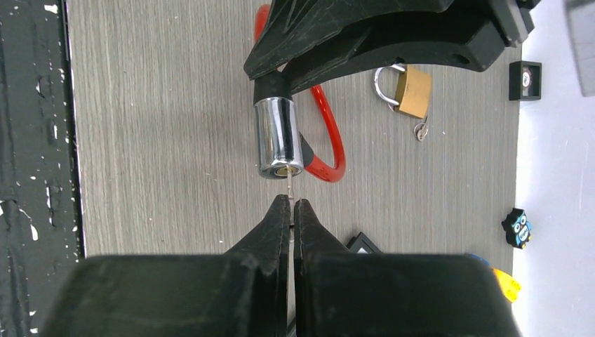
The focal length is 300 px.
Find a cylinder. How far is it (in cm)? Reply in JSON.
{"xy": [278, 133], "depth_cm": 15.7}
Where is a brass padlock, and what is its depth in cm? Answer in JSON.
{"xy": [410, 102], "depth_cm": 43.2}
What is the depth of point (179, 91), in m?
0.312
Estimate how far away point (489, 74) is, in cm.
53.6
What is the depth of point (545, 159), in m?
0.570
